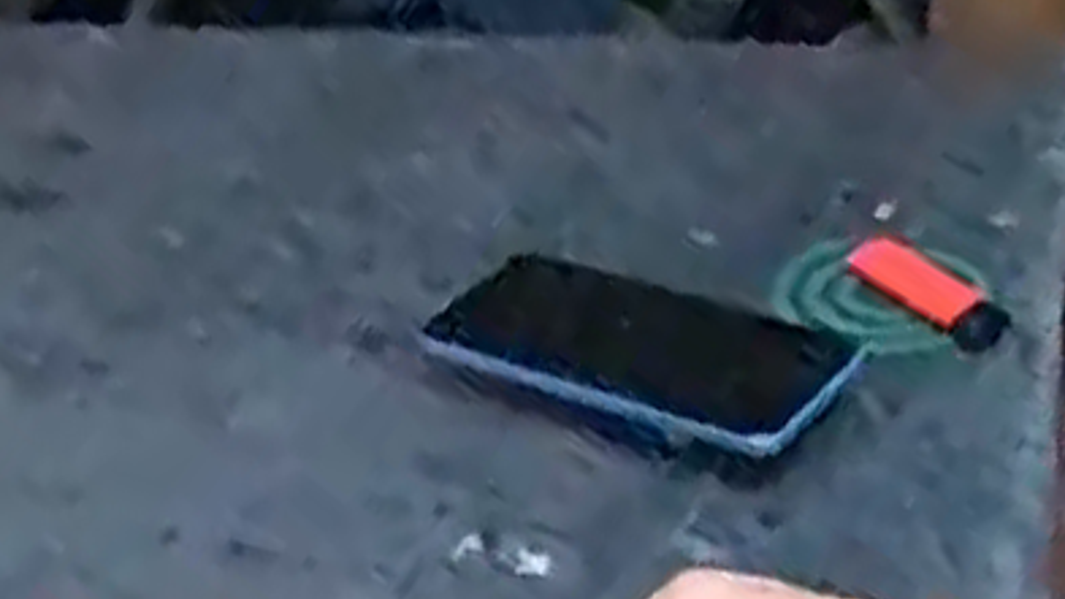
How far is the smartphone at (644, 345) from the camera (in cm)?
75.2
